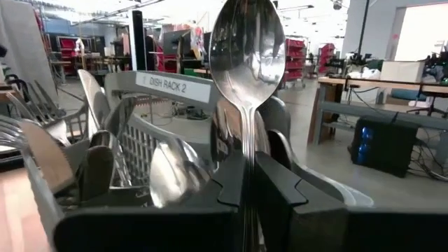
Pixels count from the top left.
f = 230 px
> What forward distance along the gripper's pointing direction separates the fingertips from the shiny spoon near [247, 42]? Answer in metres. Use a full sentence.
Moving straight along its axis, the tool tip reaches the level of the shiny spoon near [247, 42] after 0.02 metres.
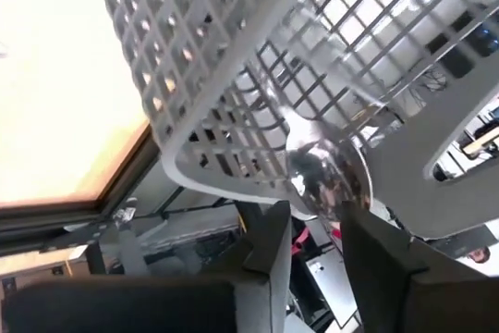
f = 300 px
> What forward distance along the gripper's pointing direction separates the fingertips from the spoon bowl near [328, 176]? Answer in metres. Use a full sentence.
Moving straight along its axis, the tool tip reaches the level of the spoon bowl near [328, 176] after 0.03 metres.
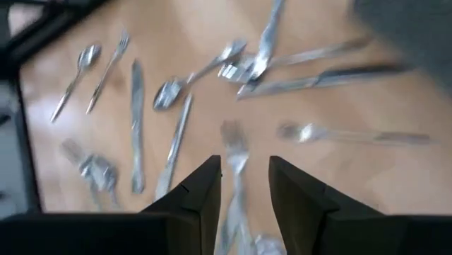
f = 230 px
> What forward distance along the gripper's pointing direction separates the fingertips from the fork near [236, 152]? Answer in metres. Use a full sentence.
Moving straight along its axis, the tool tip reaches the level of the fork near [236, 152] after 0.19 metres.
